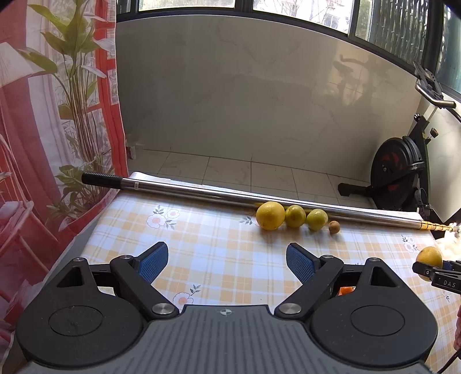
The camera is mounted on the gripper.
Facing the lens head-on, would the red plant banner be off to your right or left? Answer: Right.
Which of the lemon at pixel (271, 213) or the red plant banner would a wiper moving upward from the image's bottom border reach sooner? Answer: The lemon.
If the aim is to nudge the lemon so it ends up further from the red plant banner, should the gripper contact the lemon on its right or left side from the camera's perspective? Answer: Left.
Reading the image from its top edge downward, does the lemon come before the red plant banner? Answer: No.
